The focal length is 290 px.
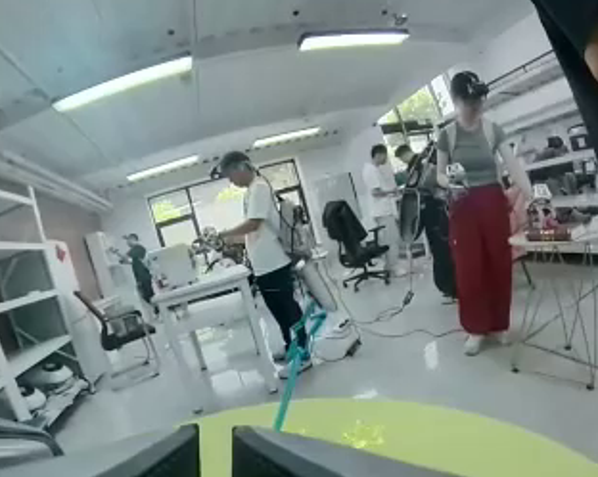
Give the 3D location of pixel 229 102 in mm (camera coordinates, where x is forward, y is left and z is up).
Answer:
(3651, 837, 1821)

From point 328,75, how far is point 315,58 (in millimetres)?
560

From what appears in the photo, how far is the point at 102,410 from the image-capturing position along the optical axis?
5.419 feet

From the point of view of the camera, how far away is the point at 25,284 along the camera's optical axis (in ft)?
5.896

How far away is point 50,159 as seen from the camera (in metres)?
2.870

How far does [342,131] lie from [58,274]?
537.2 centimetres

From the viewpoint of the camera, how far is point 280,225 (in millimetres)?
1844

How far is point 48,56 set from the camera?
1599 mm

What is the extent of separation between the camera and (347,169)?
5.824 m

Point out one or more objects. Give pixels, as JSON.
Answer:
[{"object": "stick", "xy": [290, 387]}]

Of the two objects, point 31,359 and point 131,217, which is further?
point 131,217

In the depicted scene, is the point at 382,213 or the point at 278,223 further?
the point at 382,213

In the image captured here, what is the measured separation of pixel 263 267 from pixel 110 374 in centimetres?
204.9

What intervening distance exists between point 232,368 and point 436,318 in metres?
1.739

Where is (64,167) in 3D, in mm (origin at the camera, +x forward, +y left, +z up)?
(3244, 3247, 1163)

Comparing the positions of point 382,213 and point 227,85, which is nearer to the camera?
point 227,85

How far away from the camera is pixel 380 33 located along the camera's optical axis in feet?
8.729

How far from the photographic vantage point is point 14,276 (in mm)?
1750
